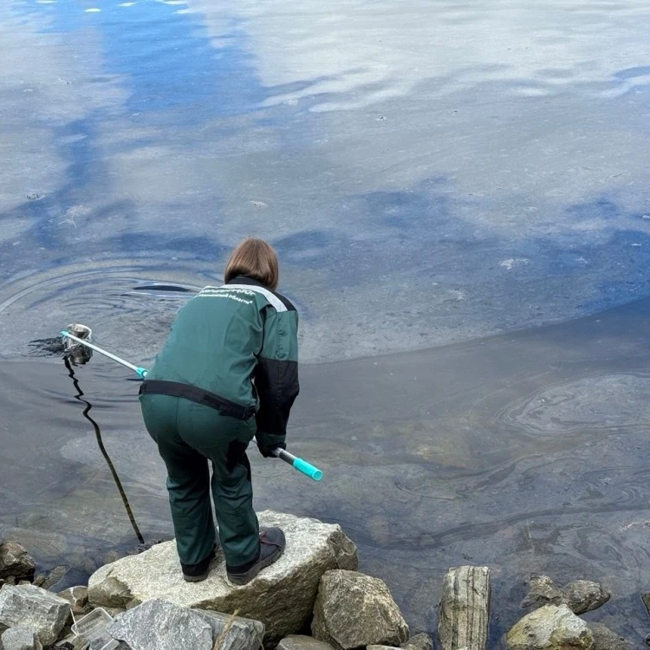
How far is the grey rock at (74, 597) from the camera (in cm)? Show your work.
Opposite edges: (57, 595), (88, 595)
Actual span ≈ 11.4 cm
Apparent span = 88 − 57 = 31 px
Focal length ≈ 950 px
Distance = focal length × actual span ÷ apparent span = 950 × 11.4 ÷ 31 = 349.4 cm
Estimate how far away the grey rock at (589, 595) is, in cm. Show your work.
Opposite edges: (566, 603), (606, 589)
Actual span ≈ 15.8 cm
Apparent span = √((606 − 566)² + (603 − 589)²) = 42 px
Distance = focal length × actual span ÷ apparent span = 950 × 15.8 ÷ 42 = 357.4 cm
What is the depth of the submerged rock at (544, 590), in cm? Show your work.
Opposite edges: (521, 600), (562, 600)
Actual span ≈ 15.2 cm
Apparent span = 562 − 521 = 41 px
Distance = focal length × actual span ÷ apparent span = 950 × 15.2 ÷ 41 = 352.2 cm
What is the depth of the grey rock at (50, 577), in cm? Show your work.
Opposite edges: (38, 586), (64, 565)
Actual span ≈ 13.8 cm
Apparent span = √((64 − 38)² + (586 − 565)²) = 33 px
Distance = focal length × actual span ÷ apparent span = 950 × 13.8 ÷ 33 = 397.3 cm
